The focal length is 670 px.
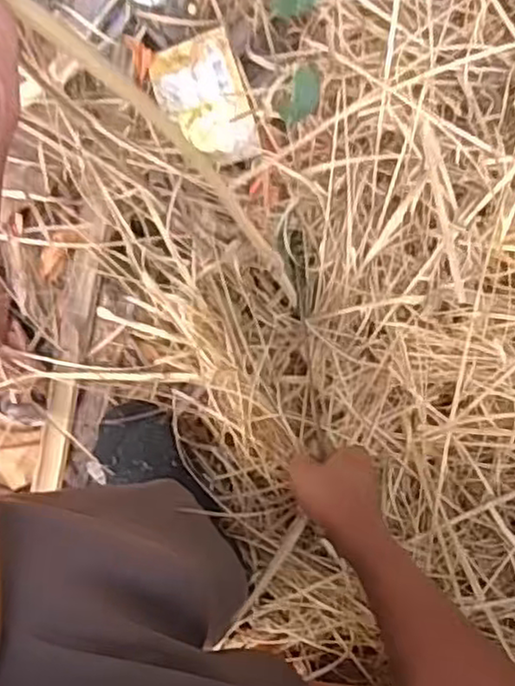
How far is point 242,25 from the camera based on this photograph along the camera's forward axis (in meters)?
0.748

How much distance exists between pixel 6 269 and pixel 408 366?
39.4 centimetres

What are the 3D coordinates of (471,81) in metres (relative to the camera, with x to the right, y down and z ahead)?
(0.198, -0.221, 0.659)

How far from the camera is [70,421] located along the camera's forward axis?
0.718m

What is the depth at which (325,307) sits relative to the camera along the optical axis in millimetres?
712

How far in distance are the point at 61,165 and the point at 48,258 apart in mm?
85

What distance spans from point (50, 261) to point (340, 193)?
0.287 metres

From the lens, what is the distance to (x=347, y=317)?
0.704 m

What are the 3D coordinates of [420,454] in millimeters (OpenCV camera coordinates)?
(154, 105, 605)

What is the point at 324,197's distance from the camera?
70.0cm

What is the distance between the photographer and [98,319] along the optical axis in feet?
2.401

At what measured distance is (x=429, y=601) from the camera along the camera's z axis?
1.306ft

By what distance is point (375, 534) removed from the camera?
47.7cm

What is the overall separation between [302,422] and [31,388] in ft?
0.890

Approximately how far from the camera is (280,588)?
62.6cm

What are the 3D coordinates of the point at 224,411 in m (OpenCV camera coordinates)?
(-0.028, 0.075, 0.694)
